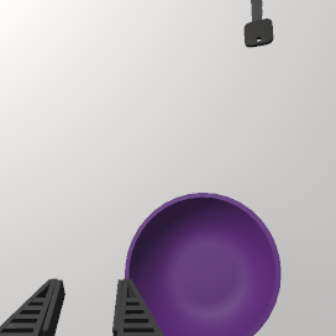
Q: distance camera the key @ 257,24
[cm] Format: JSON
A: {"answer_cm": 29.1}
Q: Please tell me the depth of the surface at 75,161 as seen from the camera. [cm] Format: JSON
A: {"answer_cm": 30.6}
Q: Is the bowl @ 205,272 nearer the camera than the surface at 161,155, or is it the reverse? Format: JSON
A: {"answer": "bowl @ 205,272"}
Q: Estimate the distance from the camera to the surface at 209,111. [cm] Format: JSON
A: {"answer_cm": 28.1}
Q: Estimate depth: the surface at 240,79. [cm] Format: JSON
A: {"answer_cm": 28.3}
